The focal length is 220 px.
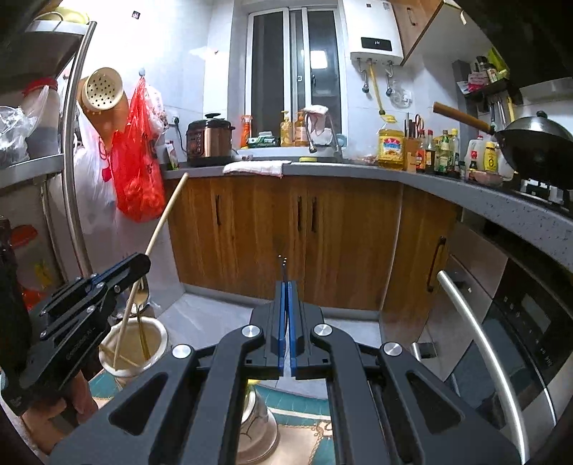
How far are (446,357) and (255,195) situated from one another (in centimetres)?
92.0

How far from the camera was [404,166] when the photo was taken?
1093 mm

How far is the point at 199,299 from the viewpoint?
1.27m

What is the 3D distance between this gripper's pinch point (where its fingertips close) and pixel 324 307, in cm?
104.0

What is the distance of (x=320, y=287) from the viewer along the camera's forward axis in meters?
1.05

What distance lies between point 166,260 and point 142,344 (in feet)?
3.65

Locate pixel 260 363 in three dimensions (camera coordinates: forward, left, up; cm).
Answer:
(6.7, 0.8, -4.4)

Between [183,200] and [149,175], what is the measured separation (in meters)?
0.27

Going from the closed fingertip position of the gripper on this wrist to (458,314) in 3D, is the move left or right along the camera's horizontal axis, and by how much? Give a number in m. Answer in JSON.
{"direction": "right", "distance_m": 0.348}

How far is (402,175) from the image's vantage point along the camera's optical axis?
2.381 ft

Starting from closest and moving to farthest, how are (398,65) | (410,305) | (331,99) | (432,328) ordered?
(432,328), (410,305), (398,65), (331,99)

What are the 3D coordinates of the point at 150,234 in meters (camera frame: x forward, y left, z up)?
(1.026, 0.707, 0.000)

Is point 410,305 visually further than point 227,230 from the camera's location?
No

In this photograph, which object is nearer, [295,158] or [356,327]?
[356,327]

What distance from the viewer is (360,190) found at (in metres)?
0.86

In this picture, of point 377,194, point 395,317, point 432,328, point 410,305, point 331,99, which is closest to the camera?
point 432,328

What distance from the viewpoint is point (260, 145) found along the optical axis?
1.47m

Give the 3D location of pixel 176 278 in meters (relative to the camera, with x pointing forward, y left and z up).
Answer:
(1.257, 0.673, -0.275)

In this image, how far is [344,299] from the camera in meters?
1.05

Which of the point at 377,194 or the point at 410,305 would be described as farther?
the point at 377,194

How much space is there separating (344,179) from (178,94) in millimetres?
1120

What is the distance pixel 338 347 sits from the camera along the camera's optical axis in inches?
2.70

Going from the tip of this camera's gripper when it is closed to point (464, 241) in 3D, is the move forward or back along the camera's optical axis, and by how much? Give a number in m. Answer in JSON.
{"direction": "forward", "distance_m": 0.204}

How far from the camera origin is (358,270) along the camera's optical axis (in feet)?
3.20

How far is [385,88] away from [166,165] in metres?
1.42

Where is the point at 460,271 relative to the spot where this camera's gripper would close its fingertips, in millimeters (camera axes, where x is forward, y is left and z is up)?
(210, -358, -39)

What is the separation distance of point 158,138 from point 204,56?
3.021ft
